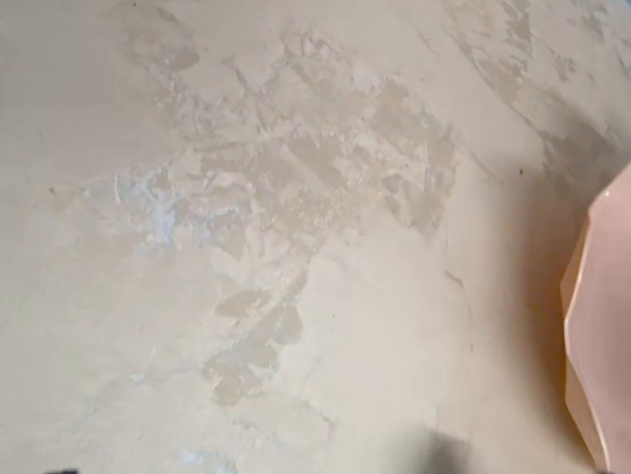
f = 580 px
1. Can you tell how far the spot at pixel <96, 88> is from the camera? No need to be exact. Answer in a sentence.
The z-distance from the camera to the spot at pixel <96, 88> is 268 millimeters.
2. Depth estimate for the spot at pixel <119, 326>, please. No need to be exact. Answer in a sentence.
The scene depth at the spot at pixel <119, 326> is 262 millimeters.
3. Let me know whether the spot at pixel <387, 290> is farther from the camera than 200 millimeters. True or false?
true
4. Estimate the distance from the camera to the spot at pixel <4, 336>. No need to be exact. Answer in a sentence.
The spot at pixel <4, 336> appears at a camera distance of 240 millimeters.
5. From where this photo was taken, how far away is the spot at pixel <427, 449>? No need to be exact. Answer in a sentence.
The spot at pixel <427, 449> has a depth from the camera of 341 millimeters.
6. Range to the spot at pixel <561, 221>? No need to be exact. Answer in a sentence.
The spot at pixel <561, 221> appears at a camera distance of 429 millimeters.
